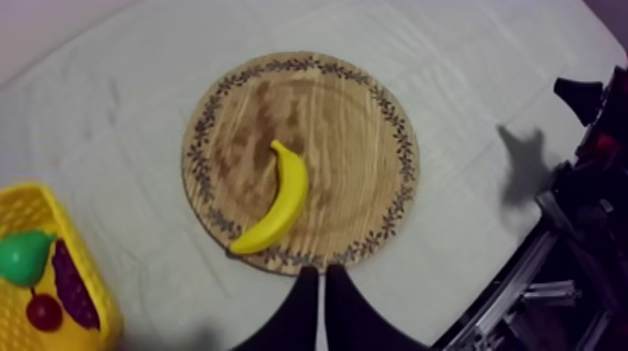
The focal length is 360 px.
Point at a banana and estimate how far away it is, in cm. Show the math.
Location: (279, 196)
Edges: (256, 252), (296, 153)
Span in the image = sqrt((296 - 256)^2 + (252 - 153)^2) = 107 px
Real span ≈ 13.5 cm
Depth = focal length * real span / span in the image = 360 * 13.5 / 107 = 45.4 cm
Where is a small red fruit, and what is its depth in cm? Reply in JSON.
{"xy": [44, 313], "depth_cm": 33.8}
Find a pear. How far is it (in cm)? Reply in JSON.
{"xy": [22, 258], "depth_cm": 33.0}
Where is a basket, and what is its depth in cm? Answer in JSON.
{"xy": [29, 201], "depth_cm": 34.0}
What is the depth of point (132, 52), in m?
0.507
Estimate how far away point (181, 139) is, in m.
0.472
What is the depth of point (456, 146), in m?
0.518
